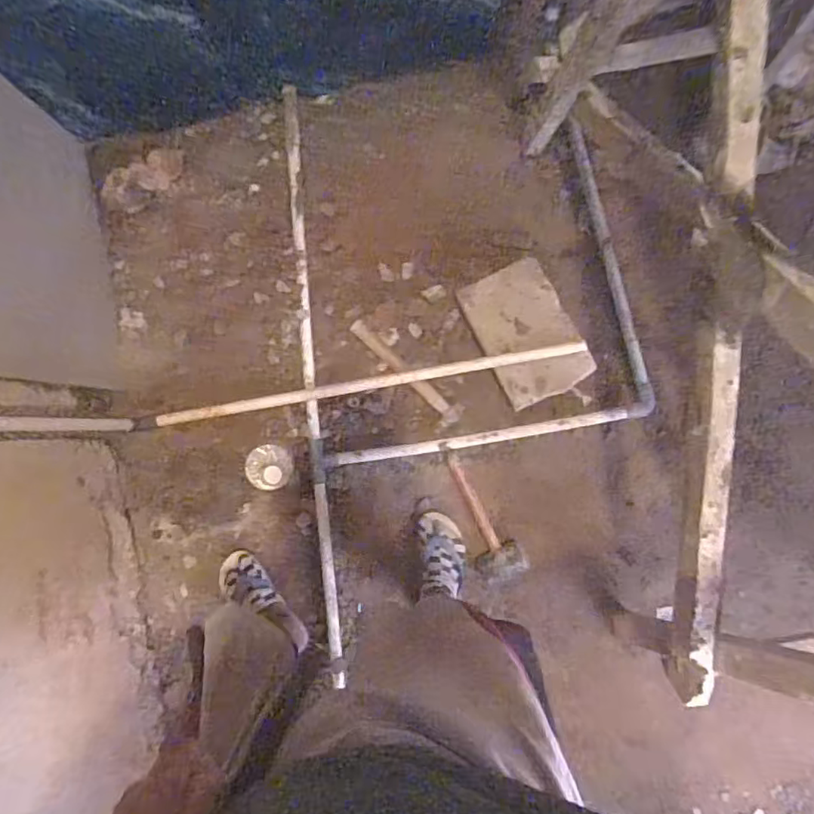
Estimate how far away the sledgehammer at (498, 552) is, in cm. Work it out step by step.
Edges: (446, 454), (526, 570)
Physical span across the line of sight ≈ 32.0 cm
Span in the image = √((526 − 446)² + (570 − 454)²) = 141 px
Focal length ≈ 590 px
Distance = focal length × physical span / span in the image = 590 × 32.0 / 141 = 133.9 cm
